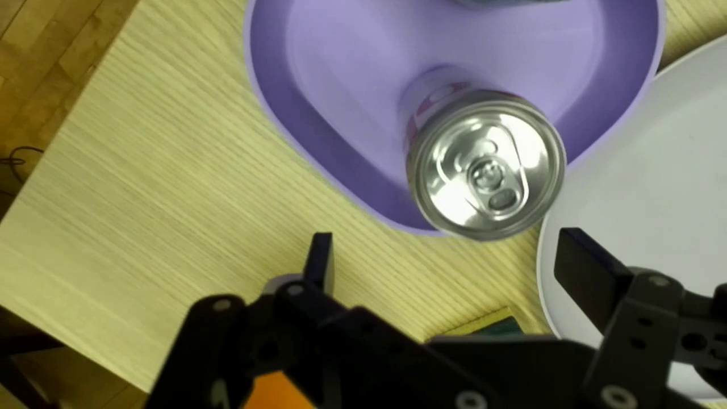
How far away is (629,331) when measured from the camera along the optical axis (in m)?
0.089

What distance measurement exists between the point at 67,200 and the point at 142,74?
0.105 metres

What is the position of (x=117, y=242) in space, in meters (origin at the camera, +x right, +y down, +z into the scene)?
(-0.172, 0.026, 0.289)

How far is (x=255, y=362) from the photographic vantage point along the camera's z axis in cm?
11.3

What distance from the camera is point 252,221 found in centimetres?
28.0

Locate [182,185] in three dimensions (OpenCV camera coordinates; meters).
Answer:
(-0.120, -0.013, 0.271)

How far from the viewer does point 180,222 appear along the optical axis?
28.1cm

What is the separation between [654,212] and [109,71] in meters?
0.345

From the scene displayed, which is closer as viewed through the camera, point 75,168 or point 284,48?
point 284,48

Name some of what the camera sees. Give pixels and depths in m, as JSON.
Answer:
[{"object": "pale grey plate", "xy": [653, 199], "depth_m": 0.263}]

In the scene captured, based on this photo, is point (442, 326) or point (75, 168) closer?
point (75, 168)

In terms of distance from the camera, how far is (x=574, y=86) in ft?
0.773

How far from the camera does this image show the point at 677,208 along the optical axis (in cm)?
26.5

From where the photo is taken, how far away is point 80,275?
0.301 m

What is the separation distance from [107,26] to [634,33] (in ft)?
3.549

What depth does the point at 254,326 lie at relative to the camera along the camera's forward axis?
110mm

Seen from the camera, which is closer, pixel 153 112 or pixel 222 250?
pixel 153 112

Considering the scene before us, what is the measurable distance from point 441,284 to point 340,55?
167mm
